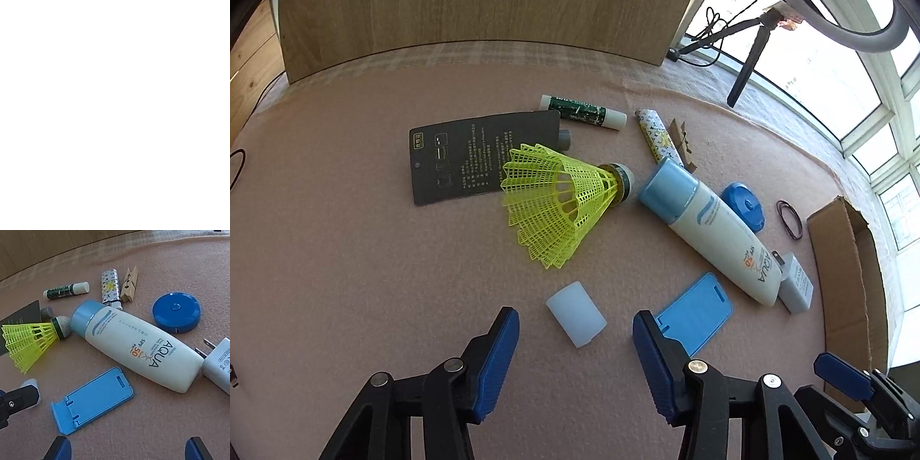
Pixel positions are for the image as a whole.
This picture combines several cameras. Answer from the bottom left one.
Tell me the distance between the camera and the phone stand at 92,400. 20.0 cm
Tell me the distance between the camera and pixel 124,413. 18.7 cm
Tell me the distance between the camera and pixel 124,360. 19.8 cm
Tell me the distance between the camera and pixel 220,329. 20.3 cm
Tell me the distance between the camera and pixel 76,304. 29.4 cm
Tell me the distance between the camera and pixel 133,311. 25.2 cm
